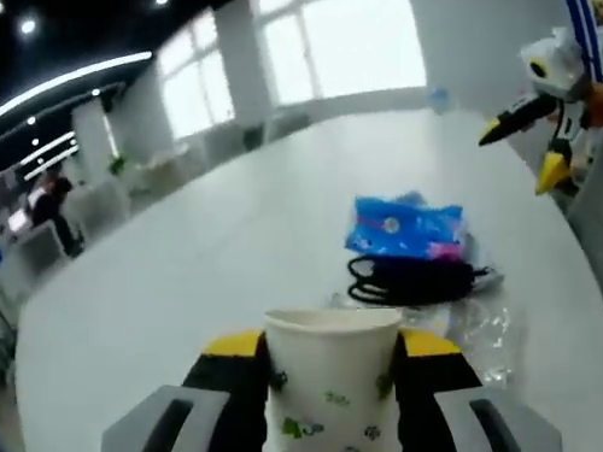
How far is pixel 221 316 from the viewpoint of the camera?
278 millimetres

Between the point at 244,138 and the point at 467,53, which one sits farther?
the point at 244,138

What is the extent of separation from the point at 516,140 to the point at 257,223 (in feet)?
8.017

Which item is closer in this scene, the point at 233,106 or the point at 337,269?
the point at 337,269

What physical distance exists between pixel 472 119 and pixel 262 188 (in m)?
1.149

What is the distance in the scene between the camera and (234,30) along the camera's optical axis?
2458 millimetres

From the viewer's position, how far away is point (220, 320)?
272mm

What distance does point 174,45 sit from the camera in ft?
9.731

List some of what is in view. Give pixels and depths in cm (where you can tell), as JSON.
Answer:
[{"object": "white table", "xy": [174, 291], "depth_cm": 34.3}, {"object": "crumpled clear wrapper", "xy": [485, 333]}, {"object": "blue plastic packet", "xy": [407, 229], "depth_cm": 27.9}]

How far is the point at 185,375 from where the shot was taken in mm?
207

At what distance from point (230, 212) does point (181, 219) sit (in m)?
0.163

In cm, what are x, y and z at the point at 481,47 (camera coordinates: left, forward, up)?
(-150.3, 138.4, 156.2)

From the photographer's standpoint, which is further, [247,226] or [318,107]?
[318,107]

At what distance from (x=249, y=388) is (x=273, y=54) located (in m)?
3.144

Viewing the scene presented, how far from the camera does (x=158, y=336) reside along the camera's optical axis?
261mm

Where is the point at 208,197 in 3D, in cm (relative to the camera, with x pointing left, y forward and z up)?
(28.7, 74.4, 8.7)

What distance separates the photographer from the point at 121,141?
181.91 inches

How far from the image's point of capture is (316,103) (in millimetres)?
2542
